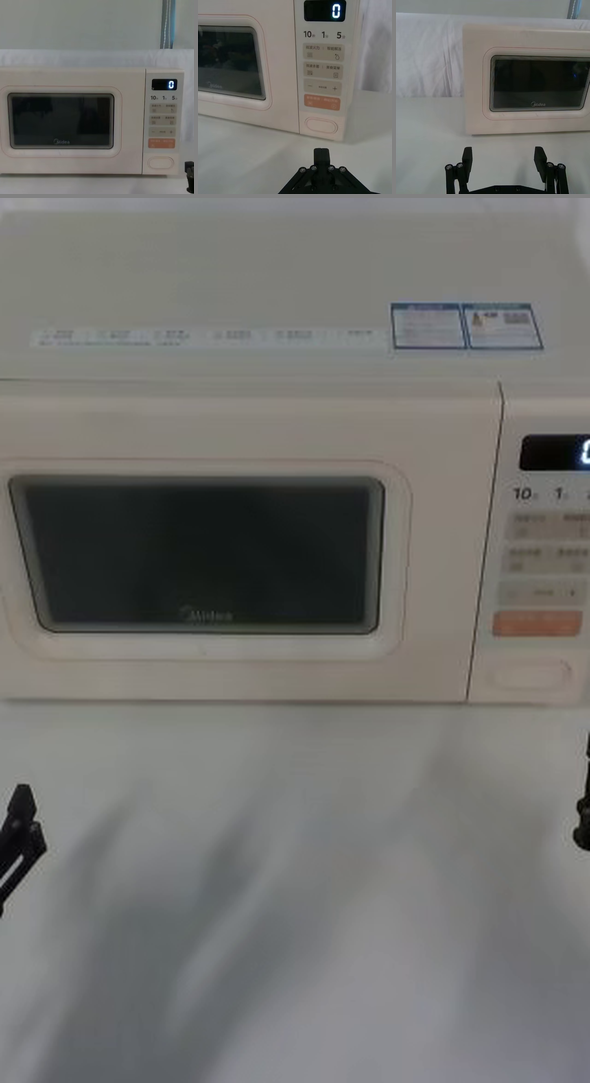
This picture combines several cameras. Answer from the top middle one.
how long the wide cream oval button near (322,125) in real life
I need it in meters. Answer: My estimate is 0.057 m.
